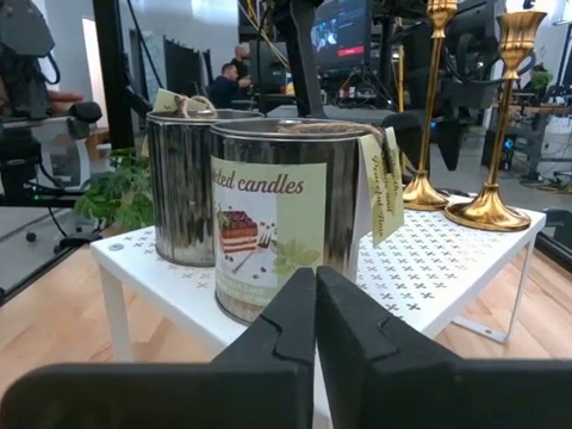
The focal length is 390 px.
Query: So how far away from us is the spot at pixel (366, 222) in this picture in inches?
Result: 6.9
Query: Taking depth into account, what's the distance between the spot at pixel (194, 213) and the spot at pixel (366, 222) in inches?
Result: 4.1
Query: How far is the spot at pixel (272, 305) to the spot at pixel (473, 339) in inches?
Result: 15.4
